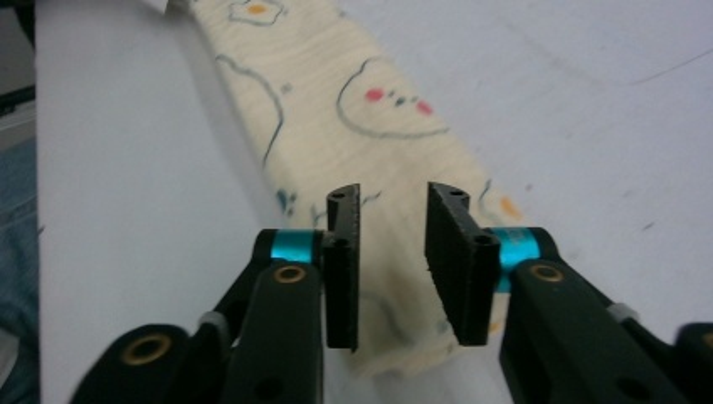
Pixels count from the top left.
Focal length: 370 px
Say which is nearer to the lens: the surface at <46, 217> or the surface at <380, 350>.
surface at <380, 350>
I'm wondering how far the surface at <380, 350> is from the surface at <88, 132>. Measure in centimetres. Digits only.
18.9
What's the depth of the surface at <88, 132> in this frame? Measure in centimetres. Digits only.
19.1
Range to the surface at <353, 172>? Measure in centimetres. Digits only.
13.5
